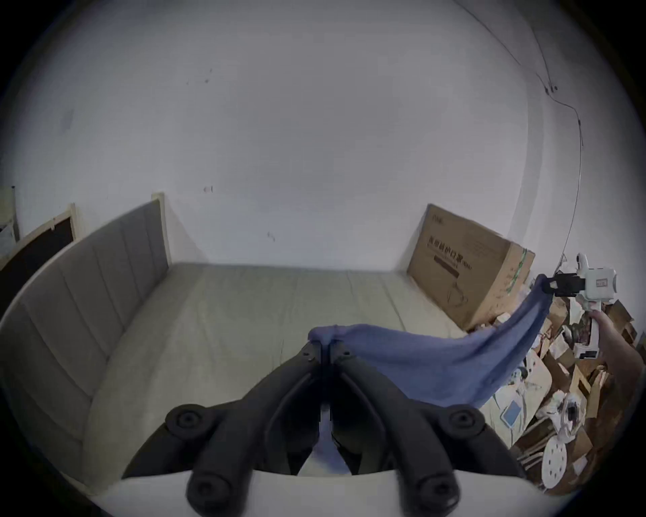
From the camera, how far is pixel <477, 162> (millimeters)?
The depth is 958 mm.
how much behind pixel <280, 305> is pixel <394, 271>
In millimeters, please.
Just about 482 mm.
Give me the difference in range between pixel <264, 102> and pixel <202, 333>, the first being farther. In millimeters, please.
The gap is 110 mm.
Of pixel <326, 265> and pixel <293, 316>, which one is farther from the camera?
Pixel <326, 265> is farther.
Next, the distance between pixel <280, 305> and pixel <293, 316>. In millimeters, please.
I'd say 81 mm.
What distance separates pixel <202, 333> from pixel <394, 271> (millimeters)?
About 1142 mm, straight-line.
